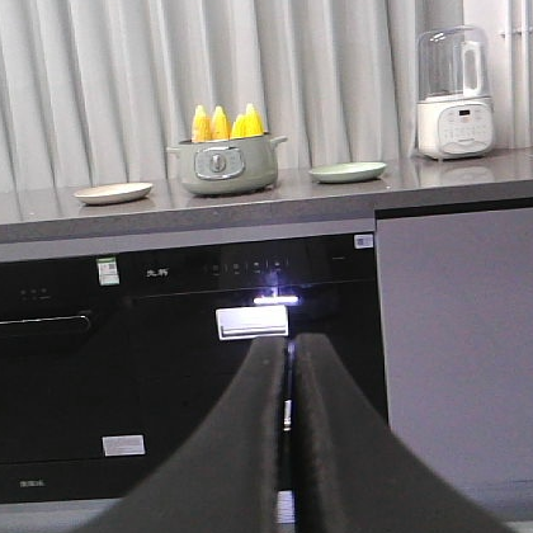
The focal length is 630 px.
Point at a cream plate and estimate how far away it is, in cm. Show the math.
Location: (361, 170)
Edges: (310, 172), (381, 172)
Apparent size = 381 - 310 = 71 px
True size: about 18.3 cm
Distance = focal length * true size / apparent size = 630 * 18.3 / 71 = 162.4 cm
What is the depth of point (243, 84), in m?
1.939
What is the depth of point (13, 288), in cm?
146.1
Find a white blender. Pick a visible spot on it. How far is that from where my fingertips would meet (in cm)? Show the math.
Where the fingertips would meet: pixel (291, 380), depth: about 12.0 cm
White blender: pixel (453, 109), depth: about 172.3 cm
Forward = object depth - fingertip depth = 172.3 - 12.0 = 160.3 cm
Right of the fingertips: about 44.3 cm
Down from the fingertips: about -34.2 cm
Total distance = sqrt(forward^2 + right^2 + down^2) = sqrt(160.3^2 + 44.3^2 + (-34.2)^2) = 169.8 cm
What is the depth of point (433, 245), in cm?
137.6
